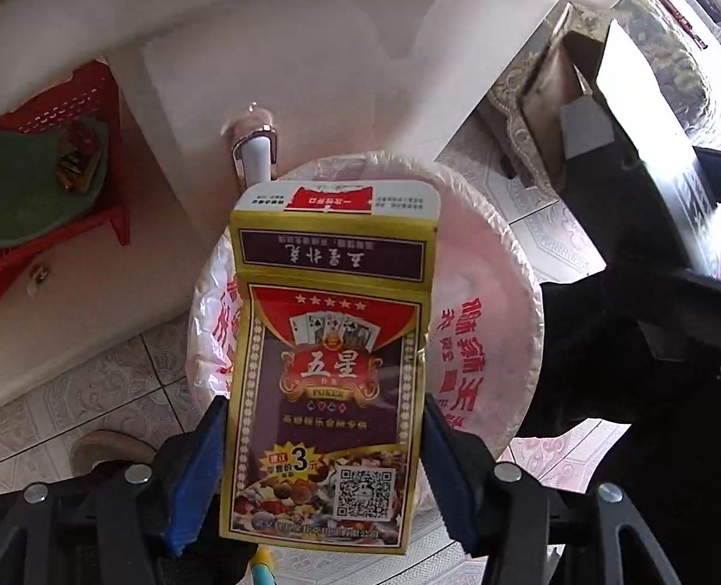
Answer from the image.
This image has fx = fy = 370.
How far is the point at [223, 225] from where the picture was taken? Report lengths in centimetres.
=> 29.0 cm
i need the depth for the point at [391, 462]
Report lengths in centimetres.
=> 10.1 cm
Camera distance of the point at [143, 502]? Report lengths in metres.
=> 0.060 m
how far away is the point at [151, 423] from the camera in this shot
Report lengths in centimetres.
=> 40.5 cm
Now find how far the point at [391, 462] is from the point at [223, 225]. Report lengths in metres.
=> 0.249 m
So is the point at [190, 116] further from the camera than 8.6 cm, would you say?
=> Yes
